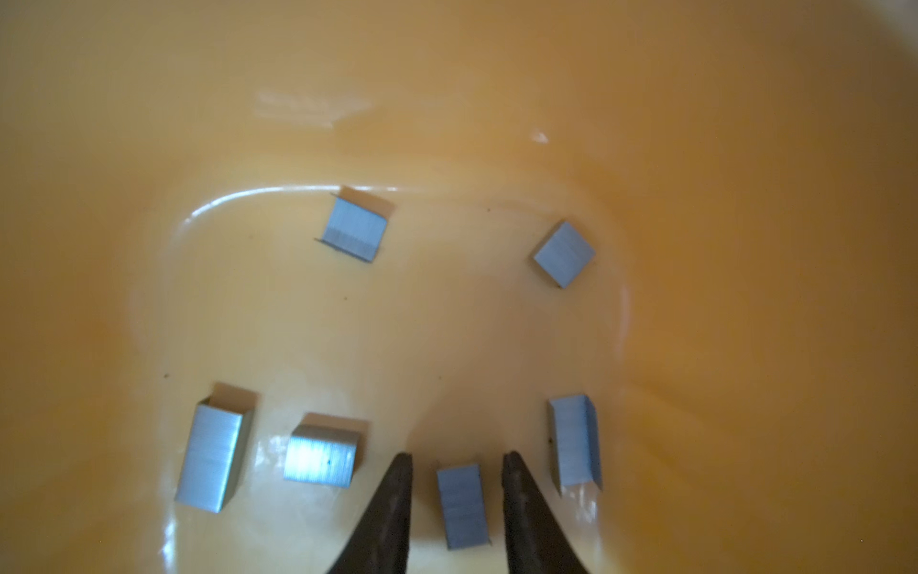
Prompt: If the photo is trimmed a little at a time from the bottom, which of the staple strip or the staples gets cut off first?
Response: the staple strip

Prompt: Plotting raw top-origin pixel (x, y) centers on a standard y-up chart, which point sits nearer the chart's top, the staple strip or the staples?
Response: the staple strip

